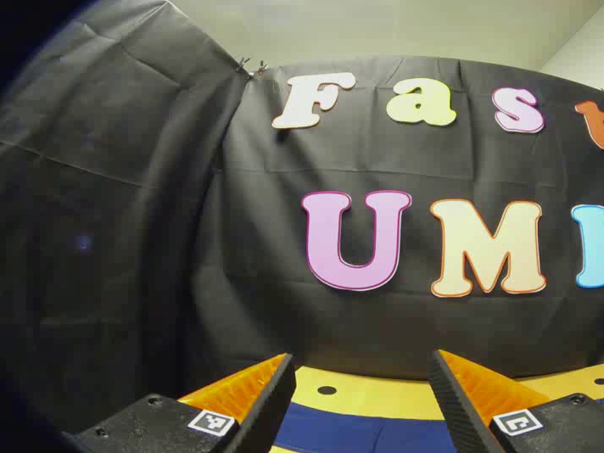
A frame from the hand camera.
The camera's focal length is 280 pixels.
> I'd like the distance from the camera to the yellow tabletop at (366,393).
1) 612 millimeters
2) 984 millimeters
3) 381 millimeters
1
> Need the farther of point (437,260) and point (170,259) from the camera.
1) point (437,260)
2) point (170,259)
2
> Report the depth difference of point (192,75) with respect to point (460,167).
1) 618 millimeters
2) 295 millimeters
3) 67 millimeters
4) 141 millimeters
4
